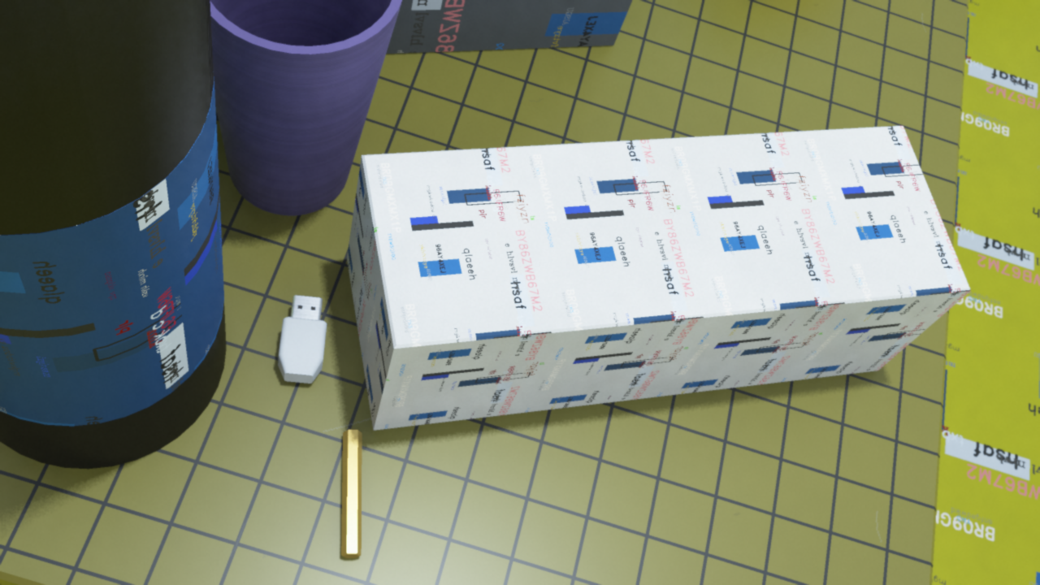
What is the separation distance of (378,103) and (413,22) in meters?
0.036

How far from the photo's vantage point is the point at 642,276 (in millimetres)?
381

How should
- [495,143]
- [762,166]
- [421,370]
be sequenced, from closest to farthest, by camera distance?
[421,370]
[762,166]
[495,143]

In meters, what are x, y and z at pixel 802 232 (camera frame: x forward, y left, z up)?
(0.403, -0.098, 0.021)

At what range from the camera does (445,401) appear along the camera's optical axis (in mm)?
401

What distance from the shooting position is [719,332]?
0.394 meters

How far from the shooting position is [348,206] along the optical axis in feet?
1.488

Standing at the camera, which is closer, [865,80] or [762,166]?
[762,166]

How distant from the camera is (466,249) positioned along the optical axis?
372 mm

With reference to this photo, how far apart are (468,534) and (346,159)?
0.470 ft

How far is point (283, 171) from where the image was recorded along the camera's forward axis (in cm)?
41.4

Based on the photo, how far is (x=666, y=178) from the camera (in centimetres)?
40.2

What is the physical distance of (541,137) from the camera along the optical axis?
48.8 cm

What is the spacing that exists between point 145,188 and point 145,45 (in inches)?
1.83

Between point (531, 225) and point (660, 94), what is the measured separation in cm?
15.7

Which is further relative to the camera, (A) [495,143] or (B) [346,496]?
(A) [495,143]

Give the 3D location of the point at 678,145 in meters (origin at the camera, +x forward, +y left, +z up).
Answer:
(0.410, -0.056, 0.052)
